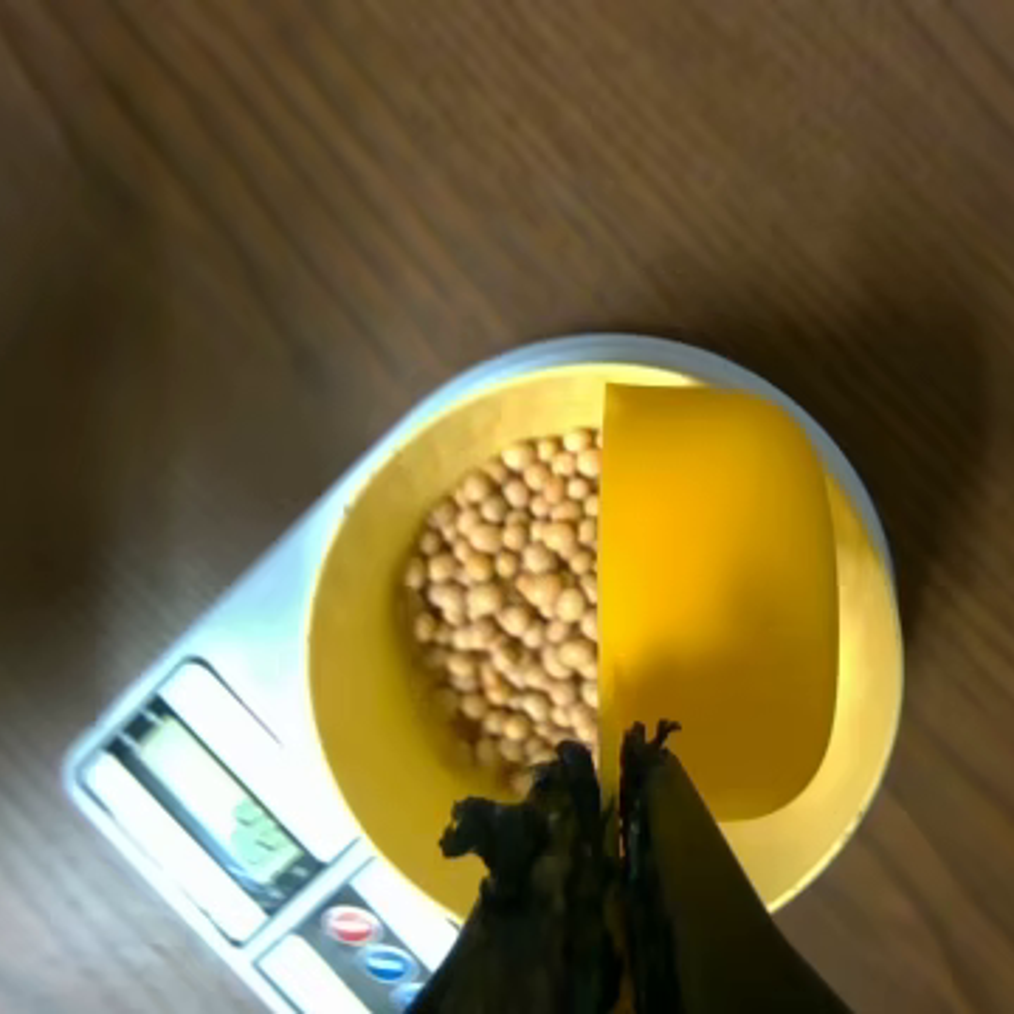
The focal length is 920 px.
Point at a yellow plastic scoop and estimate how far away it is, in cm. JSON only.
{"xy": [714, 502], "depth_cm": 11.8}
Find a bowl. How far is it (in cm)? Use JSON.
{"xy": [401, 761], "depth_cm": 20.0}
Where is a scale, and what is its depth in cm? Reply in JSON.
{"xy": [201, 784], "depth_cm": 25.1}
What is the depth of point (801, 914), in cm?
26.5
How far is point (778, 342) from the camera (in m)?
0.258
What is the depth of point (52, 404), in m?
0.265
